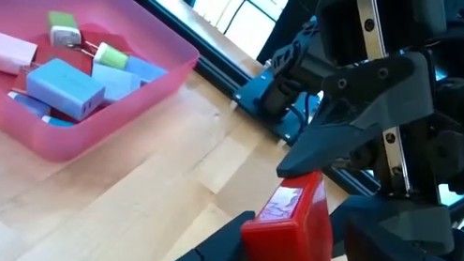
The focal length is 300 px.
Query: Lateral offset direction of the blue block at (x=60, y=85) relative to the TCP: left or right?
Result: Left
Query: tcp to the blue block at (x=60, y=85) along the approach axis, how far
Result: About 222 mm
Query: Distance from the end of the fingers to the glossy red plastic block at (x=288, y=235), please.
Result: About 32 mm
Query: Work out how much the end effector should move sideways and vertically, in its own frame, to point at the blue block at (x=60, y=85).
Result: Left: 226 mm, up: 33 mm
